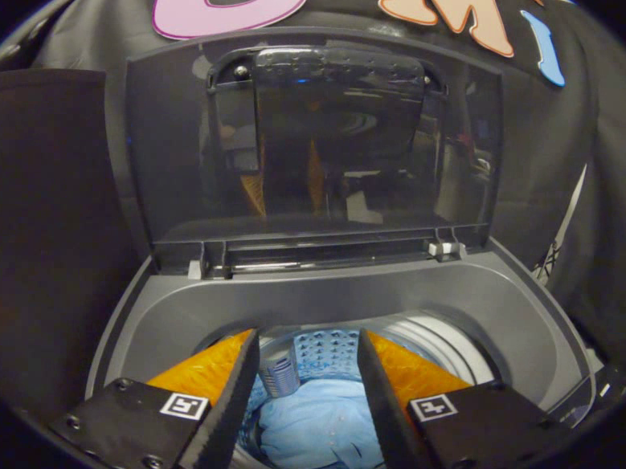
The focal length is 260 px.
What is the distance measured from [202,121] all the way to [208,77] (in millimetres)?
42

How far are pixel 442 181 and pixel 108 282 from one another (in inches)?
12.77

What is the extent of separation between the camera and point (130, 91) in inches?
5.71

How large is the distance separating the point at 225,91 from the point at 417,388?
0.233 m

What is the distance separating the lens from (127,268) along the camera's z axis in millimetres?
212

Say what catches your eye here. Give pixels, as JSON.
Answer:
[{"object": "grey top-loading washing machine", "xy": [343, 299]}]

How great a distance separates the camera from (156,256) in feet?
0.743

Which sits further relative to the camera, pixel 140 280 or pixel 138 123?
pixel 140 280

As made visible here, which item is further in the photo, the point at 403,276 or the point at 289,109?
the point at 403,276

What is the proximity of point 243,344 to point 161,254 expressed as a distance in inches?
6.10

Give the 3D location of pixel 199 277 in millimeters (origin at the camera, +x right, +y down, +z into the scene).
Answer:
(-105, 46, 226)

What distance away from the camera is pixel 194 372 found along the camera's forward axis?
0.300 feet

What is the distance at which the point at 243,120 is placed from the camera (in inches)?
6.96

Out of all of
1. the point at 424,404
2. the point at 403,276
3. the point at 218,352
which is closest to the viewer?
the point at 424,404

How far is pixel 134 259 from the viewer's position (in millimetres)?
226

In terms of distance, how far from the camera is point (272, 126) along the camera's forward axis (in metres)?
0.182

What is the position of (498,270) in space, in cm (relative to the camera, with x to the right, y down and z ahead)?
(18.7, 4.2, 21.5)

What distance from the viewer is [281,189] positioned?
0.213m
